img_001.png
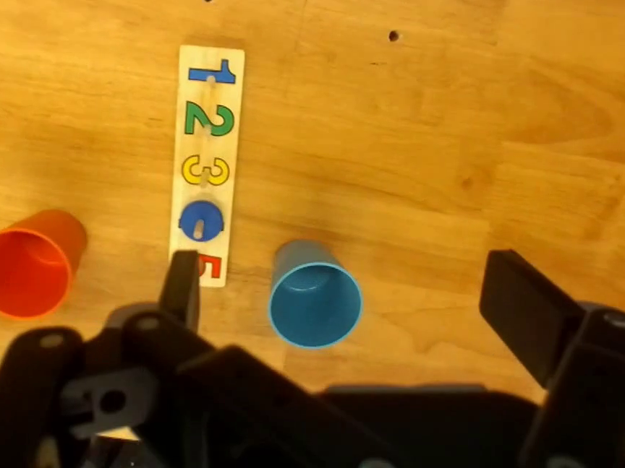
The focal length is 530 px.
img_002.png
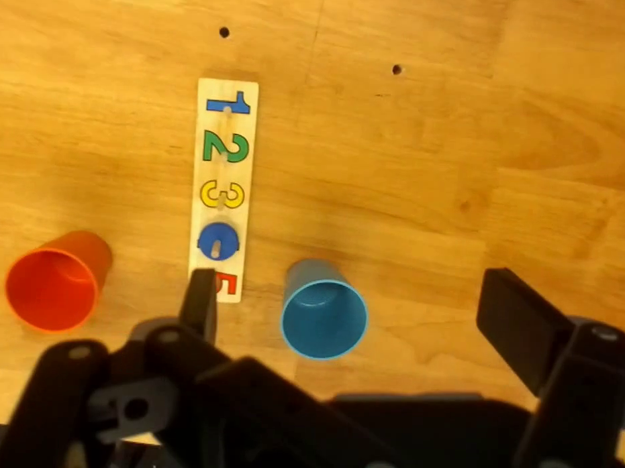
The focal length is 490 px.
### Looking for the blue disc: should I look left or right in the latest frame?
left

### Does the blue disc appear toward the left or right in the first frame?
left

